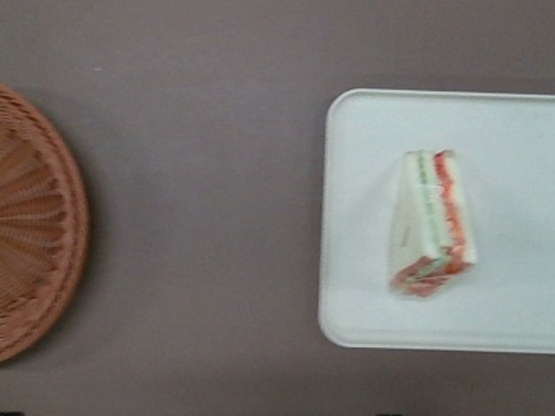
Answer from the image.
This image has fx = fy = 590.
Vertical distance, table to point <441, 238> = 4in
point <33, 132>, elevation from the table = 2in
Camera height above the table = 24in
